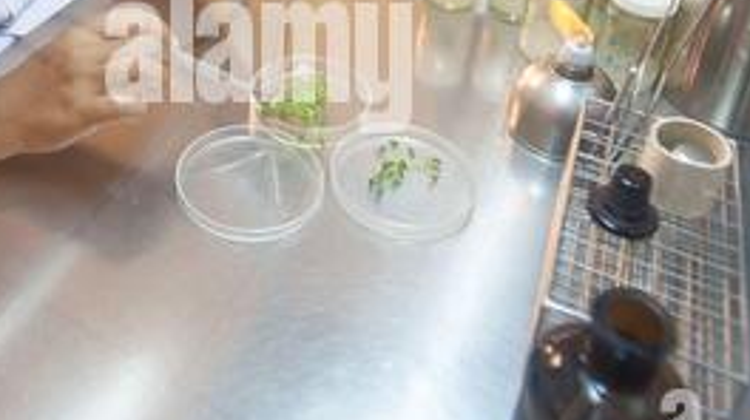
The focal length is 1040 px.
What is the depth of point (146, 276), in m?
0.577
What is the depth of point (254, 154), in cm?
67.5
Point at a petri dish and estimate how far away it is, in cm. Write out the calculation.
Location: (248, 185)
Endpoints: (174, 174), (322, 197)
Apparent span = √((322 - 174)² + (197 - 174)²) = 150 px
True span ≈ 9.3 cm
Distance from the camera = focal length × true span / apparent span = 1040 × 9.3 / 150 = 64.5 cm
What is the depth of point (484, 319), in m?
0.563
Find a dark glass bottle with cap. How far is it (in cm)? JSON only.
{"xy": [595, 401], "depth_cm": 47.1}
